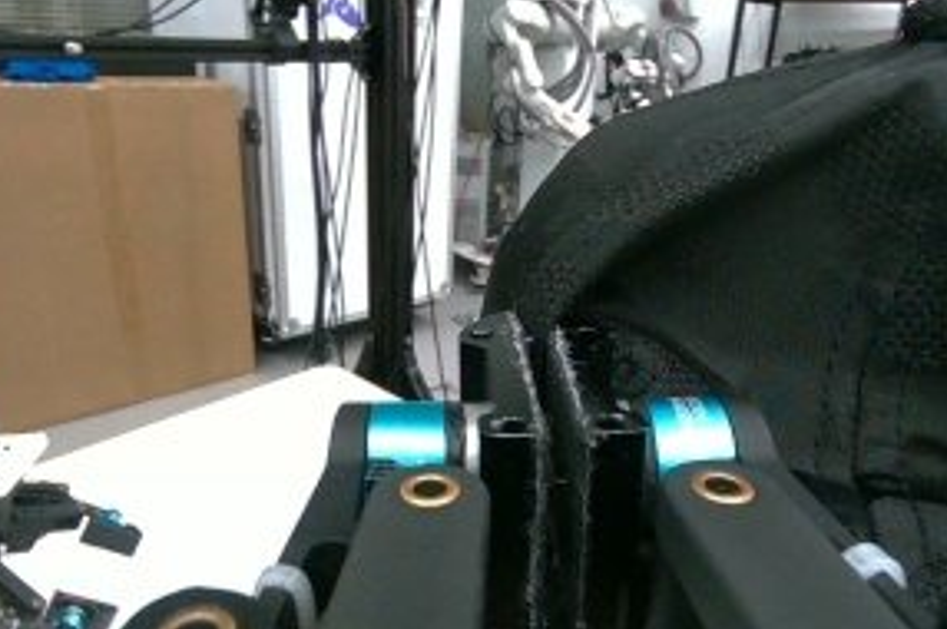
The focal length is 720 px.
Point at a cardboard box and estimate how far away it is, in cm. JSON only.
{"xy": [84, 170], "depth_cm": 185.5}
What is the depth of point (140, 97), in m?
1.869
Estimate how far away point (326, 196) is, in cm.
147.0
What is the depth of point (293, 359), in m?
2.437
